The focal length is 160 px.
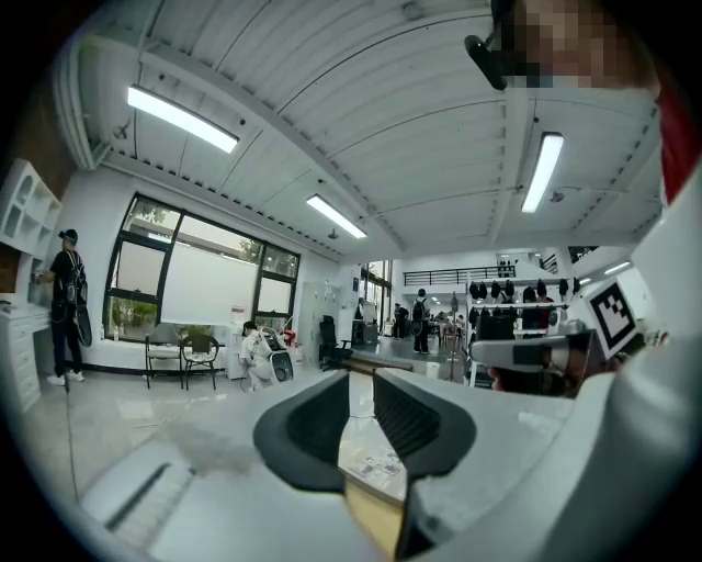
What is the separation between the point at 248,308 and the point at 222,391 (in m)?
1.607

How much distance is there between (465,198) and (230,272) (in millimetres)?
3985

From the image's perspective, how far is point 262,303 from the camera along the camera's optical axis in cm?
308.1

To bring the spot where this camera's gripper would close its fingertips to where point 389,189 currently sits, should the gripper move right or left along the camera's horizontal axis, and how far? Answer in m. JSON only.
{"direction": "right", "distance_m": 0.470}

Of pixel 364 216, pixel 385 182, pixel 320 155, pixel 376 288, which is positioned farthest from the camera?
pixel 376 288

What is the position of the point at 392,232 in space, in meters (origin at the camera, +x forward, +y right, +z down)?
(3.057, 0.730, -1.004)

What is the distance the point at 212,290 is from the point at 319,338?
2.241 metres

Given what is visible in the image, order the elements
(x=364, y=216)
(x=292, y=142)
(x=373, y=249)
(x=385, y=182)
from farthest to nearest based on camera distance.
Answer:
(x=373, y=249)
(x=364, y=216)
(x=385, y=182)
(x=292, y=142)

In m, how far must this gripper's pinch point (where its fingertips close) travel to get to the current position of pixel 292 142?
1.824

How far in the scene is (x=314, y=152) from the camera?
141.4cm

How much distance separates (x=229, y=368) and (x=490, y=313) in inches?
157.67

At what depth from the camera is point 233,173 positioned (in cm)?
168.6

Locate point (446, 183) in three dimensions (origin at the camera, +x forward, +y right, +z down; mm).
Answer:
(1735, 1169, -1268)

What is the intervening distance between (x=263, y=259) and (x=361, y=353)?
293.6cm

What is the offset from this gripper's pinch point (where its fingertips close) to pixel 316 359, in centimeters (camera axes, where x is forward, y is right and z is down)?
(311.2, -79.5, 151.9)

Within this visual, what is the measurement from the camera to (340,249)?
14.136ft

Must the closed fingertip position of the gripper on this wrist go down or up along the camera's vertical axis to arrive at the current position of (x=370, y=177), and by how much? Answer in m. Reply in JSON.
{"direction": "up", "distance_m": 1.374}

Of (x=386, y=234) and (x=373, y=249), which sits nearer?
(x=386, y=234)

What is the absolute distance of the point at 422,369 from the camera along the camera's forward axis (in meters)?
2.988

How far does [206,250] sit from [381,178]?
2.963m

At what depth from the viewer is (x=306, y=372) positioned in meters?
2.801

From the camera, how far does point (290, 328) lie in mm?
3541

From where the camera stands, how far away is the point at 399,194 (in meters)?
2.093

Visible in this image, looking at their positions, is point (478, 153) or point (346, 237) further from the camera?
point (346, 237)

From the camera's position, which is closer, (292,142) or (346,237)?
(292,142)

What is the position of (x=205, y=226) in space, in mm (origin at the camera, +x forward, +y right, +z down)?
(2172, -2535, -984)

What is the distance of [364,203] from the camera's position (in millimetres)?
2228
